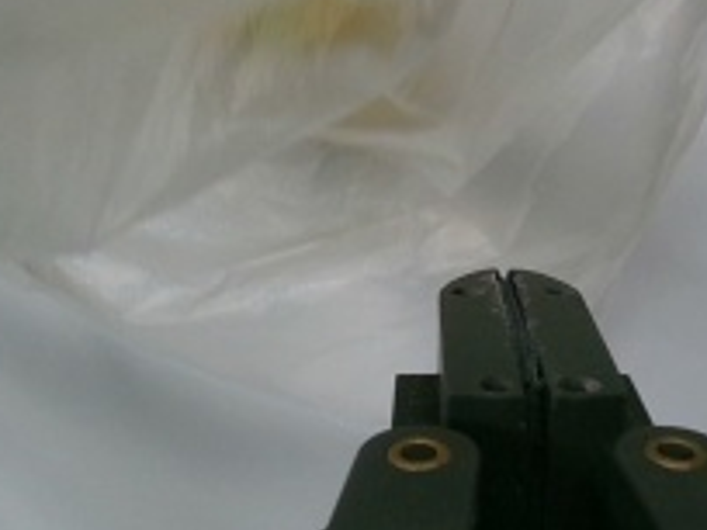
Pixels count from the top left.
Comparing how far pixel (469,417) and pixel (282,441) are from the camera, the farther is pixel (282,441).
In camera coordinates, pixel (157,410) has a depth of 30 centimeters.
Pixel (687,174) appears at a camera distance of 25 centimeters.
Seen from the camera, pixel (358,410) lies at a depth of 26 centimeters.
